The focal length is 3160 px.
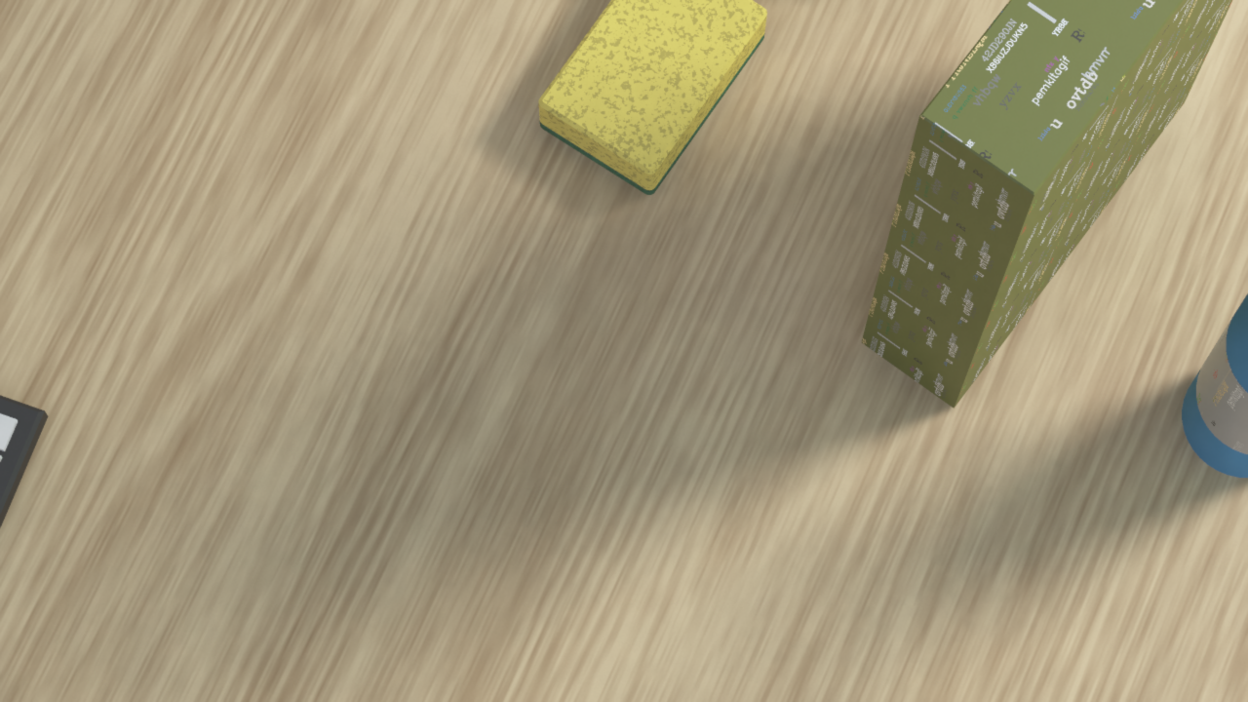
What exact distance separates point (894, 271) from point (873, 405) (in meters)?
0.126

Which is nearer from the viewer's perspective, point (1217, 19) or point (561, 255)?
point (1217, 19)

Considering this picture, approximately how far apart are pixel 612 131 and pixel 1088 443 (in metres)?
0.274

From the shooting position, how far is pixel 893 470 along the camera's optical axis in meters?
1.517

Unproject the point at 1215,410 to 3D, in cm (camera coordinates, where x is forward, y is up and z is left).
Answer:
(146.0, -2.8, -27.3)

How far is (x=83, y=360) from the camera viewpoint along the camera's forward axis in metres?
1.532

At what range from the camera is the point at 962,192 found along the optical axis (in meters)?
1.282

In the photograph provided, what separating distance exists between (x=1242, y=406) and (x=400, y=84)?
0.446 metres

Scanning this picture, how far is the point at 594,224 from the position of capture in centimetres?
155.3

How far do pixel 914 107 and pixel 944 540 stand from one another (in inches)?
8.70

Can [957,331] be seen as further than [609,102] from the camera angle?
No

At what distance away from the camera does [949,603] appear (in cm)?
149.8

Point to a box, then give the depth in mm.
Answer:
[1024,170], 1238 mm

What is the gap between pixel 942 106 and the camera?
1.245 m

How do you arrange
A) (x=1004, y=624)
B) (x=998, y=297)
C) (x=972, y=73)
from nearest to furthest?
(x=972, y=73)
(x=998, y=297)
(x=1004, y=624)

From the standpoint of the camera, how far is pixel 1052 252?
1457 mm

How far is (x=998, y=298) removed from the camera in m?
1.375

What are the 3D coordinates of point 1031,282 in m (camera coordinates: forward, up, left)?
(1.459, 0.032, -0.188)
